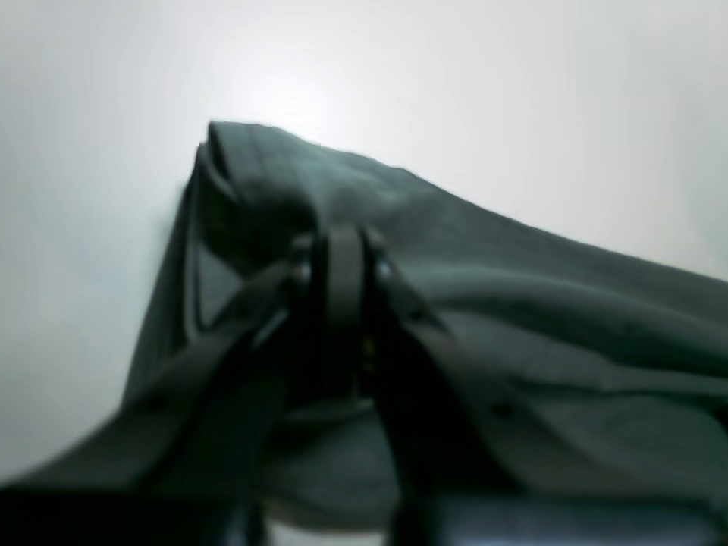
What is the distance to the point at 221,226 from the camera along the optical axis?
14.7cm

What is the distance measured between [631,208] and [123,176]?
0.280 meters

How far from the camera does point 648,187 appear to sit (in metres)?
0.273

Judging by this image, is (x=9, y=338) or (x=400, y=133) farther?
(x=400, y=133)

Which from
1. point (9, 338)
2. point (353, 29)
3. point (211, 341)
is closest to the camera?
point (211, 341)

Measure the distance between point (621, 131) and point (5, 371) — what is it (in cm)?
34.1

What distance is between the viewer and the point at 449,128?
0.731 ft

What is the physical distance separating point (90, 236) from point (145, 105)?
0.198ft

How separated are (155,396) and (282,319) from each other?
0.033 metres

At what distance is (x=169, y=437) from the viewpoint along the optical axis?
0.054 m

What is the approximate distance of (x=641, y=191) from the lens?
0.270 meters

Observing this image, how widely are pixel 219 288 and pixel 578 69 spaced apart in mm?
256

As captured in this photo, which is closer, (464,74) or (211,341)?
(211,341)

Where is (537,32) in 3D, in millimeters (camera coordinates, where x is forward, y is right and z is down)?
(258, 103, -145)

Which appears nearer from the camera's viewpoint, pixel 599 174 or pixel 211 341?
pixel 211 341

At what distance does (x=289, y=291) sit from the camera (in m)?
0.095

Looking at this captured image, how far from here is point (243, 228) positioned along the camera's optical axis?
0.146 metres

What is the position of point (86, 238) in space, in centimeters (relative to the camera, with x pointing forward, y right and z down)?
(15.1, -10.8, -1.3)

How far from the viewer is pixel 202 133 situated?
17.3 cm

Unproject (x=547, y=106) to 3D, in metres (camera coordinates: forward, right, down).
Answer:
(0.252, 0.107, -0.098)

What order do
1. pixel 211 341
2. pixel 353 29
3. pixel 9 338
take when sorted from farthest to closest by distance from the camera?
pixel 353 29 > pixel 9 338 > pixel 211 341

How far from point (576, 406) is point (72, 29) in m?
0.279

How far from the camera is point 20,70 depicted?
0.492ft
